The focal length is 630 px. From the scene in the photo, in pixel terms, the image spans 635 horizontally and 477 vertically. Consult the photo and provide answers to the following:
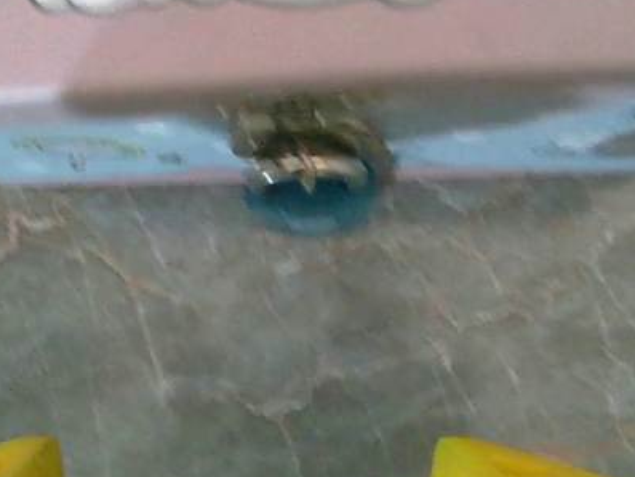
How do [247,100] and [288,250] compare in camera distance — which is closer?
[247,100]

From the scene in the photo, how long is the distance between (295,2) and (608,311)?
10.3 cm

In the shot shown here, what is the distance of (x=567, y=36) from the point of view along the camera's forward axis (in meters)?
0.07

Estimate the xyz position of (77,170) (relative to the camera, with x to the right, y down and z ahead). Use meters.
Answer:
(-0.052, -0.015, 0.131)

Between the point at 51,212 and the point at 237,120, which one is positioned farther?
the point at 51,212

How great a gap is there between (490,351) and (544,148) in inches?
1.81

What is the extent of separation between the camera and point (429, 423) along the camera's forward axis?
0.14m

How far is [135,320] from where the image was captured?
0.14 metres

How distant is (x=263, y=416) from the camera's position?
14.0 cm

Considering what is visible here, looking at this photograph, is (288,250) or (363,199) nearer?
(363,199)

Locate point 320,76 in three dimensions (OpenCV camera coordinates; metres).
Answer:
(0.000, -0.018, 0.070)

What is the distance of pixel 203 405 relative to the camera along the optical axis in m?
0.14

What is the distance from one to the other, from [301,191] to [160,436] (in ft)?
0.23

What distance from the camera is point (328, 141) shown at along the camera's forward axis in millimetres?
100

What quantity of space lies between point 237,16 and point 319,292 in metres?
0.08

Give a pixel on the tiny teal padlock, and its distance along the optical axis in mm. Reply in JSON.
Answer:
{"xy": [312, 197], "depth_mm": 112}

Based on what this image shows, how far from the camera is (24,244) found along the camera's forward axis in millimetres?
145

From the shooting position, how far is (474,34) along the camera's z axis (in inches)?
2.74
